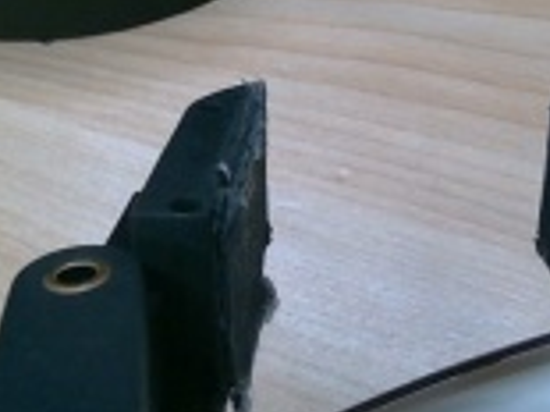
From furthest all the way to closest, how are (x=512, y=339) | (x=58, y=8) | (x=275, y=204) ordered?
(x=58, y=8) → (x=275, y=204) → (x=512, y=339)

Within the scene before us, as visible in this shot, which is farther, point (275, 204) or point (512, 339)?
point (275, 204)

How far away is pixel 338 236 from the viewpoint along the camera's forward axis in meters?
0.153

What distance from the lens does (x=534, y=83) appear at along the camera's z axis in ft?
0.559

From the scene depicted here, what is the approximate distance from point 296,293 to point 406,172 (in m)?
0.035

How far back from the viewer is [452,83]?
0.566ft

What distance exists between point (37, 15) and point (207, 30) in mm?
40

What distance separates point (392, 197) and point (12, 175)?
0.264ft

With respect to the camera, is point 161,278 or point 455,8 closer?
point 161,278

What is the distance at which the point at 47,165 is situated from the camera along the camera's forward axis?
170 millimetres

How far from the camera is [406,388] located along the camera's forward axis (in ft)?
0.399

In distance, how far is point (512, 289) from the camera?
14.3 cm

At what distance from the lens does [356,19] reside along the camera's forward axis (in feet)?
0.615

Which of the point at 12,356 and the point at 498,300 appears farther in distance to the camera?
the point at 498,300

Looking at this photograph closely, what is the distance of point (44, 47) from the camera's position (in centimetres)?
19.0

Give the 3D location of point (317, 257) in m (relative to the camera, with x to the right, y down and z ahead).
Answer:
(0.009, 0.010, 0.151)

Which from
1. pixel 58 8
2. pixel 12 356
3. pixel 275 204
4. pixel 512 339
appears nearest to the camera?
pixel 12 356

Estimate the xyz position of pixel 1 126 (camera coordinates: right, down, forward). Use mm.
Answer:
(-61, -18, 177)

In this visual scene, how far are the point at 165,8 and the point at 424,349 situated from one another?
0.344ft

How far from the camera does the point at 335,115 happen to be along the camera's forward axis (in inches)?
6.70

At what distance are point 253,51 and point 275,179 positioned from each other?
0.126ft

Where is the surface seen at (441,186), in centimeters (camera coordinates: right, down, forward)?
(3.5, -0.4, 15.7)
